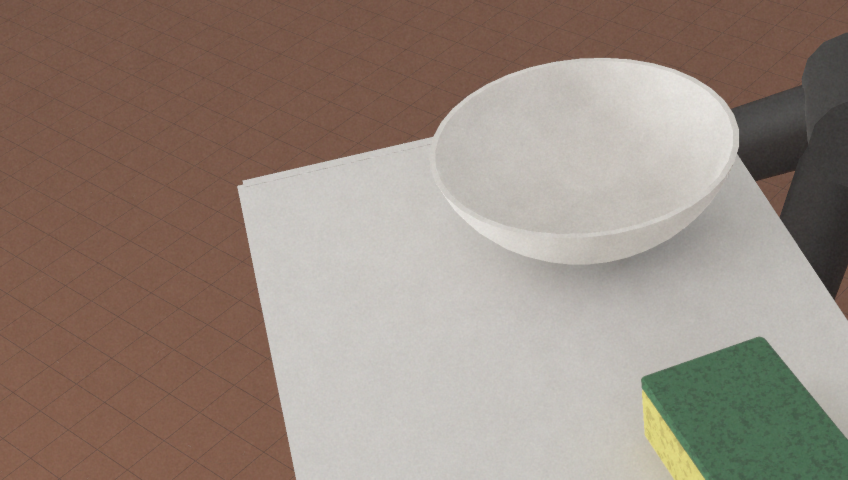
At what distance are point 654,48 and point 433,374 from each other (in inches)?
55.72

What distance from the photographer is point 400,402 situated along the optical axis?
73.4cm

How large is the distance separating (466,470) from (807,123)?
63.6cm

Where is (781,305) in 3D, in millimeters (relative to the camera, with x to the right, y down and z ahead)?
(169, 31, 751)

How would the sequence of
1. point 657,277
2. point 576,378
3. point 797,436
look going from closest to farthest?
1. point 797,436
2. point 576,378
3. point 657,277

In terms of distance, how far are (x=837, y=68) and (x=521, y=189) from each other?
1.578 feet

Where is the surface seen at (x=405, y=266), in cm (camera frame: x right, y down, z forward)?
(-0.9, 1.4, 81.2)

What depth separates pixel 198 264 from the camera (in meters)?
1.857

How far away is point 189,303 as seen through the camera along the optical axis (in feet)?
5.915

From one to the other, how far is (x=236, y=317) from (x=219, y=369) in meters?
0.084

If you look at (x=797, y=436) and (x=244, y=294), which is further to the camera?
(x=244, y=294)

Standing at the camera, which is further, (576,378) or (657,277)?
(657,277)

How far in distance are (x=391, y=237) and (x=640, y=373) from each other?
0.552 ft

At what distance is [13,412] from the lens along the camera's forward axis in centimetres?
169.7

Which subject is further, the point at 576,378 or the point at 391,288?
the point at 391,288

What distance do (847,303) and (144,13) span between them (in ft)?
3.846

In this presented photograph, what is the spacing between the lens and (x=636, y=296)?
2.526 ft

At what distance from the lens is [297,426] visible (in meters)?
0.730

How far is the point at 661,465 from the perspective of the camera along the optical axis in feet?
2.238

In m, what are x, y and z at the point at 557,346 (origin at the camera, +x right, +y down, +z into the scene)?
(0.063, 0.050, 0.750)

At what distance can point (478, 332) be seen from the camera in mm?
765

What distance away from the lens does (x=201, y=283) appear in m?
1.829

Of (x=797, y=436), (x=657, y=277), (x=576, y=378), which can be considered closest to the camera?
(x=797, y=436)
